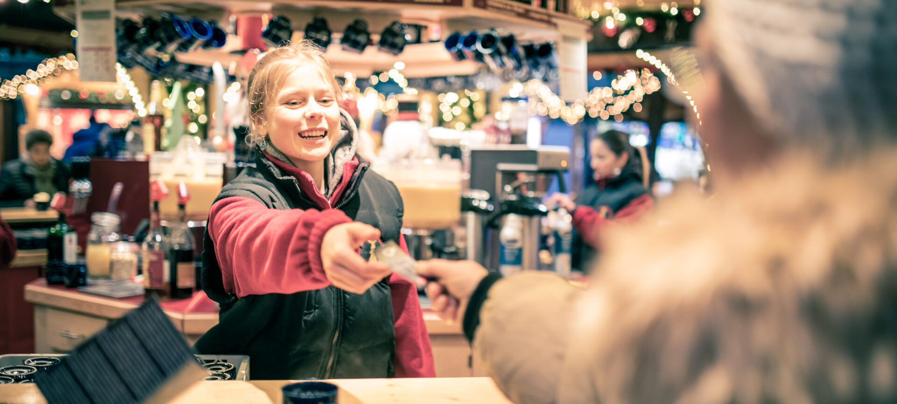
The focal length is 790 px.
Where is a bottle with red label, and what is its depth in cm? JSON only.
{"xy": [156, 248], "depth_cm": 231.8}
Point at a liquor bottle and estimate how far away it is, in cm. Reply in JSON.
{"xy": [181, 251], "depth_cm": 228.8}
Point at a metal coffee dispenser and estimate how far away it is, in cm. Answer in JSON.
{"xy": [516, 199], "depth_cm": 253.4}
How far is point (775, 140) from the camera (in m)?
0.927
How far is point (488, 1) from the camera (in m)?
2.636
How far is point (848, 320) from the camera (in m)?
0.887
